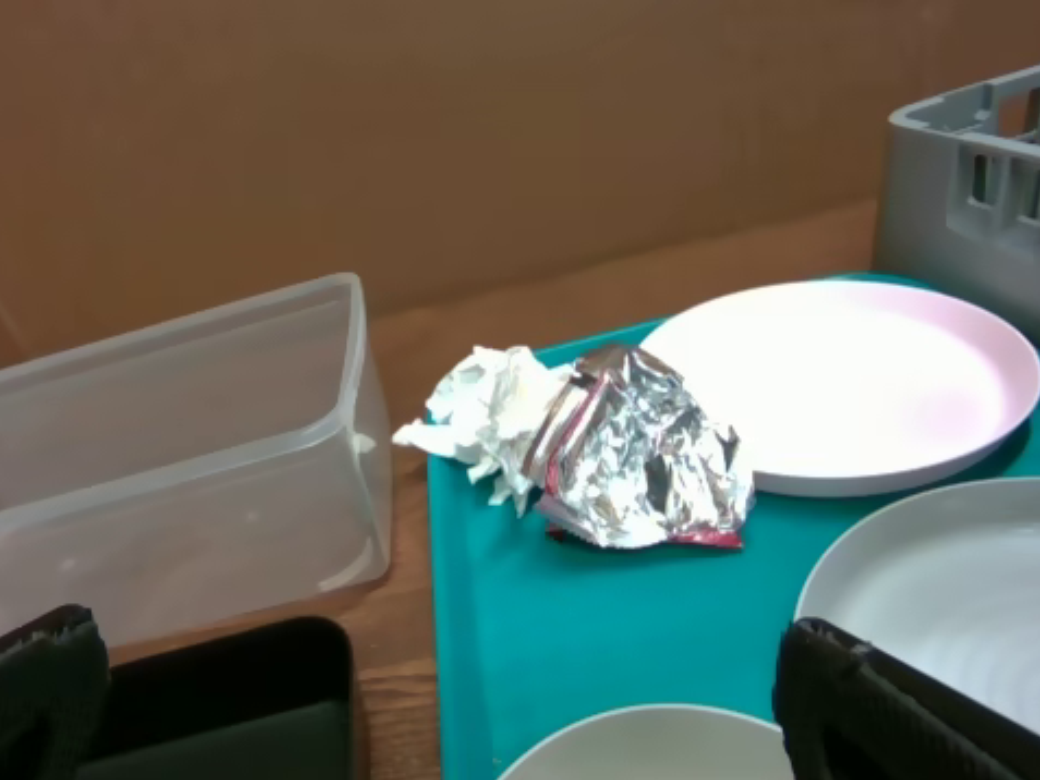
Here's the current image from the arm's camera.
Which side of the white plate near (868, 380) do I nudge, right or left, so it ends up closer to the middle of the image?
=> right
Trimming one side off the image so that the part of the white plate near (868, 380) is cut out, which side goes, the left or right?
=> right
